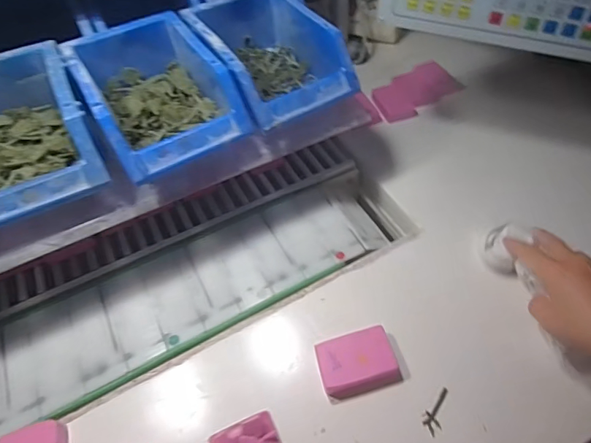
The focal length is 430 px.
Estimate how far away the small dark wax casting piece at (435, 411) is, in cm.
38.6
